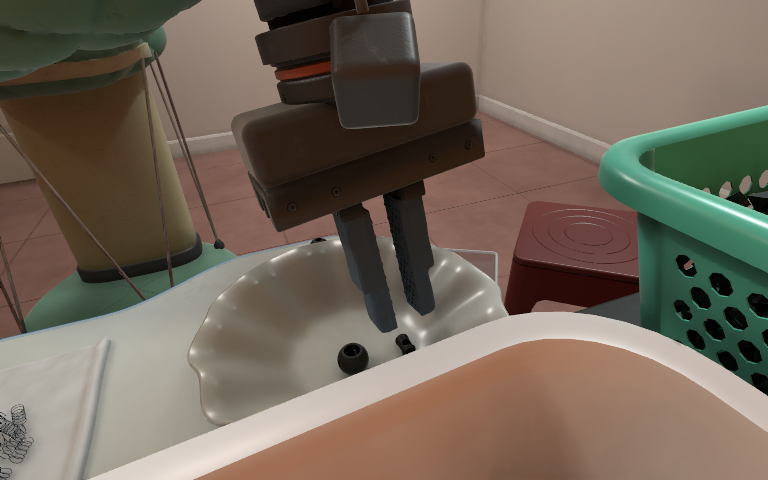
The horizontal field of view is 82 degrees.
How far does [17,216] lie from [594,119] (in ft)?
8.774

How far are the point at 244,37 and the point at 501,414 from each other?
8.679ft

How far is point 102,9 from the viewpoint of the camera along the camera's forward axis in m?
0.180

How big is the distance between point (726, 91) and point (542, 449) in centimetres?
186.6

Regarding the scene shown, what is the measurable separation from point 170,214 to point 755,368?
110.9cm

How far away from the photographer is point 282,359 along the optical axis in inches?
10.47

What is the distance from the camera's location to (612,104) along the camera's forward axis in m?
1.964

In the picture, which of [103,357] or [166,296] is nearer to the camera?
[103,357]

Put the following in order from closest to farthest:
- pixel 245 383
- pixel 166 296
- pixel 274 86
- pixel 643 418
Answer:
pixel 643 418 → pixel 245 383 → pixel 166 296 → pixel 274 86

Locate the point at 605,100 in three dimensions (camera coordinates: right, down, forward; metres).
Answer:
(1.002, -0.631, 1.996)

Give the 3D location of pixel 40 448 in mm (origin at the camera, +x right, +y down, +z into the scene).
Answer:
(-180, 109, 231)

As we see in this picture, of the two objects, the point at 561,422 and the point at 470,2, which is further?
the point at 470,2

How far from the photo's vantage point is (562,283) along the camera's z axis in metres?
0.649

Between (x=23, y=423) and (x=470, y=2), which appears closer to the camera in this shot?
(x=23, y=423)

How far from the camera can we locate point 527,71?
2468 millimetres

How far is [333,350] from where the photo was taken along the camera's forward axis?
27.4 centimetres

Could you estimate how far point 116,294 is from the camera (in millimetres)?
1036

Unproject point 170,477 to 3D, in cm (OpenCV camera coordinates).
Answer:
(-4.0, 4.4, 8.2)

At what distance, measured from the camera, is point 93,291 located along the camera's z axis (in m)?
1.051

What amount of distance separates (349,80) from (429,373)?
0.076 meters

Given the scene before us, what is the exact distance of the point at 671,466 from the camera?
101 mm

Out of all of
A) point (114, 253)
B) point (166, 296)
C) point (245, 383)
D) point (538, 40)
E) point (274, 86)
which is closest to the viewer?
point (245, 383)

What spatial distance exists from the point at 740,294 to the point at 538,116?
2457 mm
